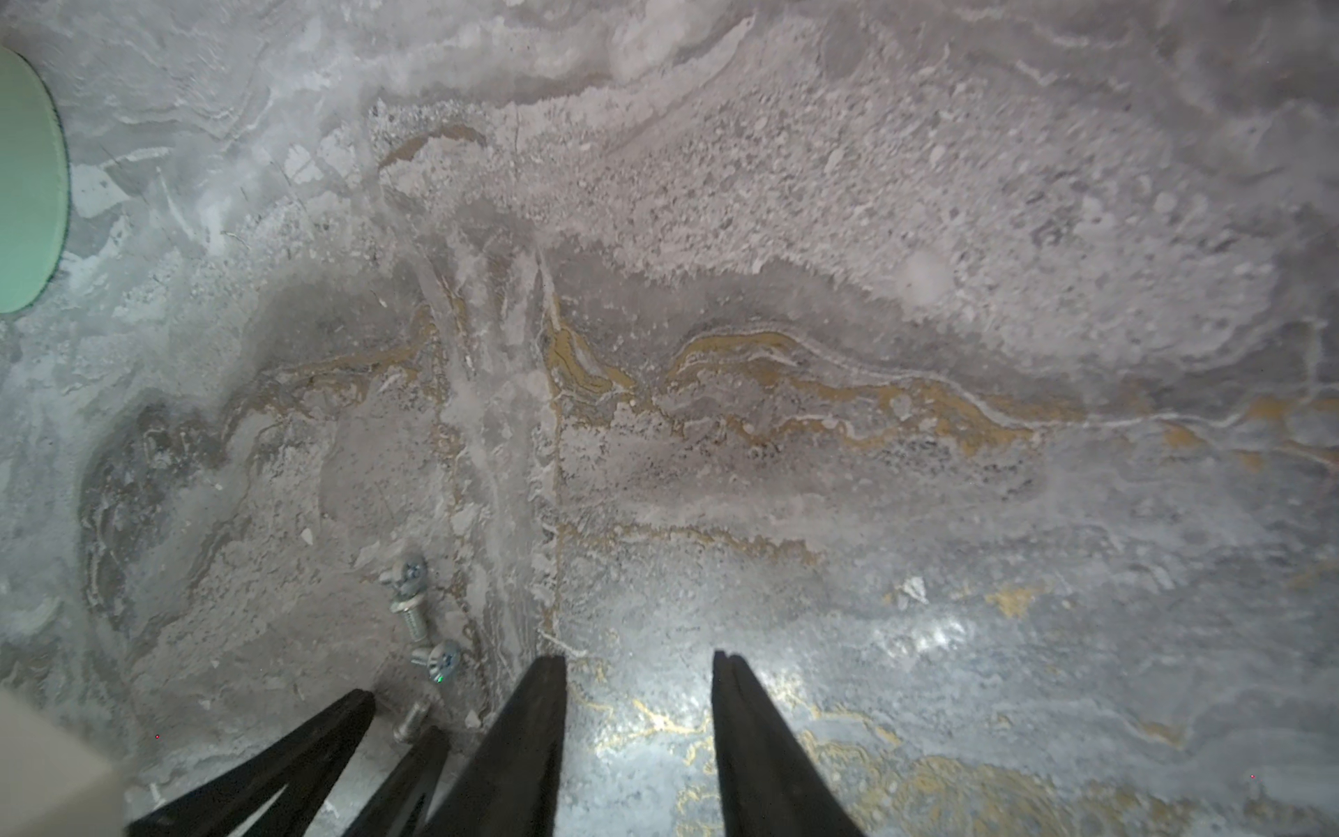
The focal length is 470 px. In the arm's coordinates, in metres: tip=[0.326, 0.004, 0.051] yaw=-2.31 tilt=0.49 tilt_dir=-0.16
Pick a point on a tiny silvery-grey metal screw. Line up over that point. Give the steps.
Tiny silvery-grey metal screw: at (406, 730)
Going straight down, the gripper lands at: (687, 591)
Error right in the image ≈ -0.101 m
Error up in the image ≈ -0.060 m
Image right, in the arm's axes = (cos(yaw), sin(yaw)) = (cos(-2.31), sin(-2.31)) = (-0.674, -0.739)
Image up, in the arm's axes = (-sin(yaw), cos(yaw)) = (0.739, -0.674)
Move = error right × image right + error up × image up = -0.101 × (-0.674, -0.739) + (-0.060) × (0.739, -0.674) = (0.024, 0.115) m
Target = tip + move = (0.326, 0.004) + (0.024, 0.115) = (0.350, 0.119) m
Length of the move = √(0.024² + 0.115²) = 0.117 m
Lined up to begin with (within 0.02 m)? 0.117 ≥ 0.02, so no
